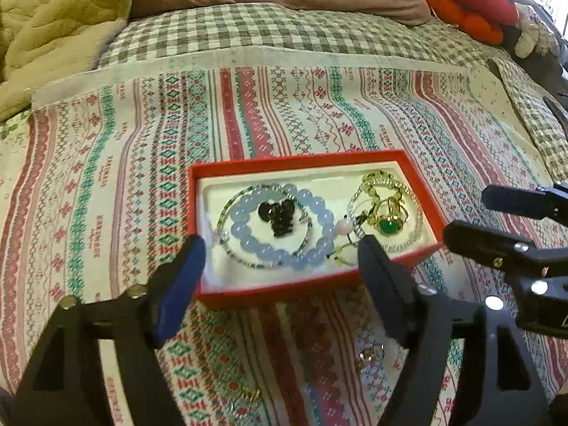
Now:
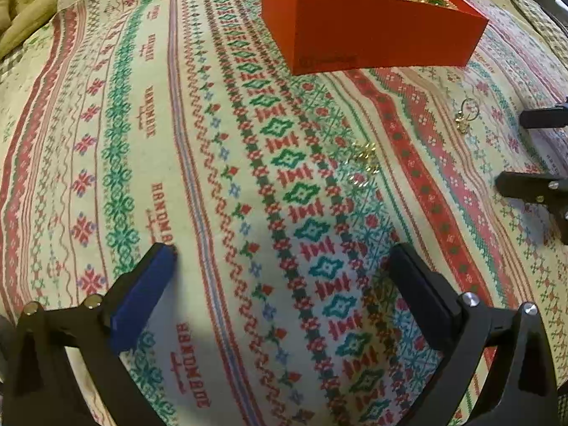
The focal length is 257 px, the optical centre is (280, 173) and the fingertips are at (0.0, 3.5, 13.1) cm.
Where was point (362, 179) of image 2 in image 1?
[244, 412]
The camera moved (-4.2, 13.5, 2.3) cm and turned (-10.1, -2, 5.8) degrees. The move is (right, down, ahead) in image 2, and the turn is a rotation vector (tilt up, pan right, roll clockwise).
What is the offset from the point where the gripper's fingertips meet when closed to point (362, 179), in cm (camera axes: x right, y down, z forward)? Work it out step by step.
In image 1: (244, 412)
Lens distortion: too large to triangulate
Depth ~ 12.0 cm
Right of the camera ~ 4.0 cm
Down from the camera ~ 0.3 cm
From the fingertips = (right, down, depth) - fingertips = (4.0, 0.3, 12.0) - (0.0, 3.5, 13.1) = (4.0, -3.2, -1.1) cm
Is that point where the fingertips would close? no
